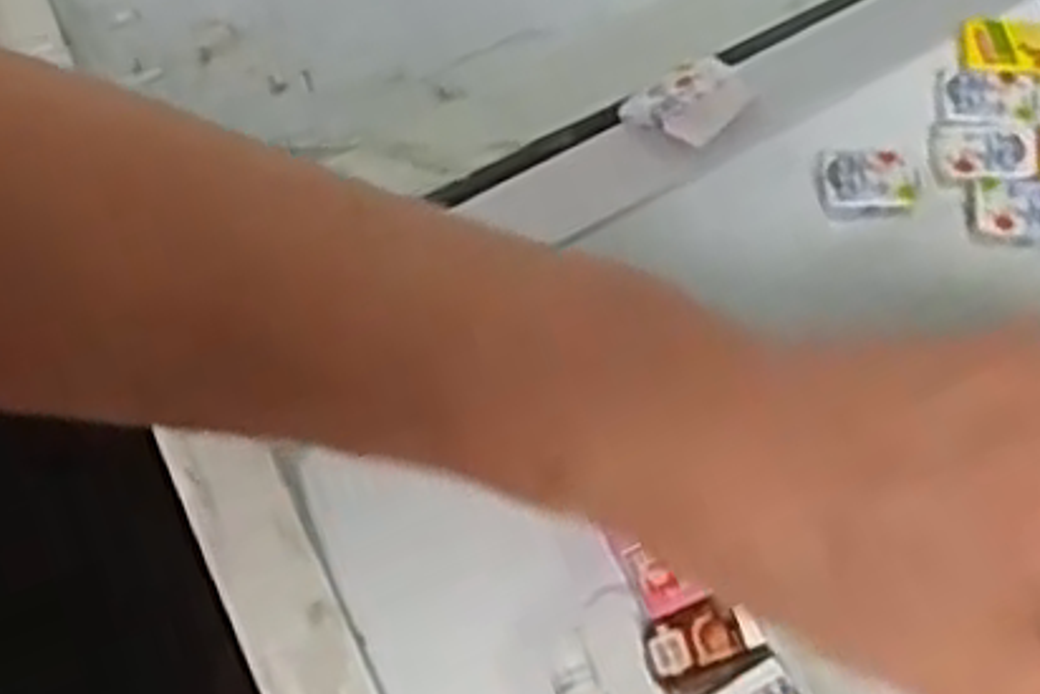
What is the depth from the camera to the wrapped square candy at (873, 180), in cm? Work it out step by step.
Opposite edges: (814, 184), (919, 184)
Real size across the line of sight ~ 2.9 cm
Size in the image = 919 - 814 = 105 px
Focal length ~ 1420 px
Distance from the camera = focal length * real size / size in the image = 1420 * 2.9 / 105 = 39.2 cm
